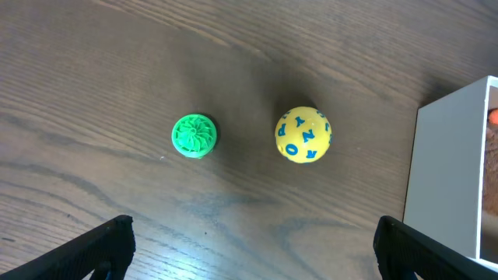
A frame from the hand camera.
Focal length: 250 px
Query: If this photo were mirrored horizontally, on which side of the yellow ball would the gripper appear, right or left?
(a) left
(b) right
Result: (b) right
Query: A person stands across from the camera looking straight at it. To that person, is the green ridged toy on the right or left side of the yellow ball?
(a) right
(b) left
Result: (a) right
